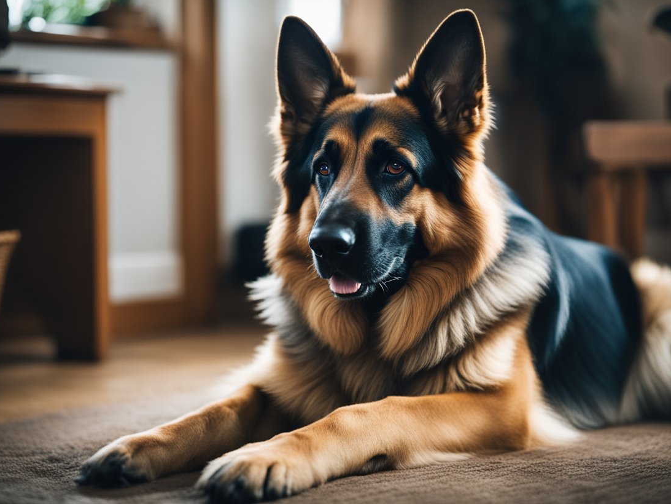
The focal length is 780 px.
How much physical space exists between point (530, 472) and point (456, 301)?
46cm

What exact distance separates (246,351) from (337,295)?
1721 mm

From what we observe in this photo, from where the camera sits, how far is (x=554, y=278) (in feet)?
7.16

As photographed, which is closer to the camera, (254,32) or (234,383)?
(234,383)

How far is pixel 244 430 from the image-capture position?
6.53 ft

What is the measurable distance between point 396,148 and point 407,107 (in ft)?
0.54

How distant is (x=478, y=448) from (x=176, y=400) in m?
1.14

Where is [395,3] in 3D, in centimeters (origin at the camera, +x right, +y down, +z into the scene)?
(42, -174, 550)

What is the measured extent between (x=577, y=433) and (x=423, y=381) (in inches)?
20.8

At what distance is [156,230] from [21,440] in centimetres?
215

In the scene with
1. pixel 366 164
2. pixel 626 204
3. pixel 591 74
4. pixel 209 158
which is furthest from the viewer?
pixel 591 74

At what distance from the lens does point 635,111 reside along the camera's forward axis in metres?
5.88

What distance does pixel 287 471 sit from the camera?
160 cm

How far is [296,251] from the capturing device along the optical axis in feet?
7.17

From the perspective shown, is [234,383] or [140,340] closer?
[234,383]

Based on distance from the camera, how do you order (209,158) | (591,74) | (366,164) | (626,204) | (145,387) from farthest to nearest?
(591,74), (209,158), (626,204), (145,387), (366,164)

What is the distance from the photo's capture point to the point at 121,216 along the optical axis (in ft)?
13.2

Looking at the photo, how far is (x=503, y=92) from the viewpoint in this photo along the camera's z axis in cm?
583

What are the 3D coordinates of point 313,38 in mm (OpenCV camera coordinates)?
(-61, -592, 2176)

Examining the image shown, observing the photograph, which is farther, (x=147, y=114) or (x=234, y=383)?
(x=147, y=114)

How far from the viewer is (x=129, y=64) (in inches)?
157

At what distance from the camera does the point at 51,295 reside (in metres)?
3.45

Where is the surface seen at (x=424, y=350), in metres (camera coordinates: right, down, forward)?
(0.23, 0.25, 2.03)
